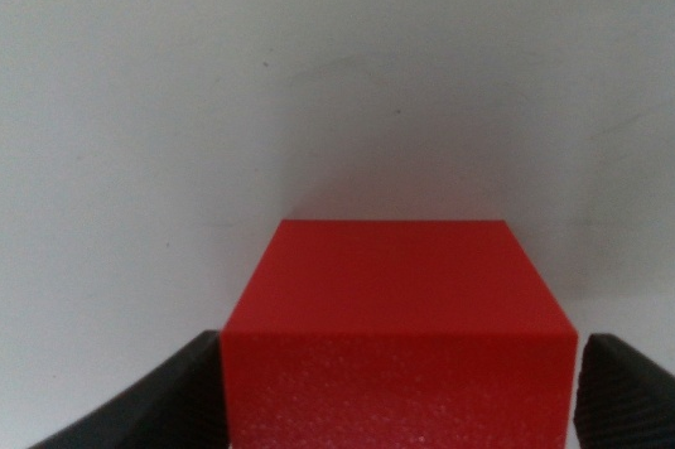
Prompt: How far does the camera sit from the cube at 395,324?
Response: 8.2 cm

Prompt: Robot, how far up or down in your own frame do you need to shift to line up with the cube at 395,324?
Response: 2.9 cm up

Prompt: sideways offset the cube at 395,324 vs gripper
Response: 0.3 cm left

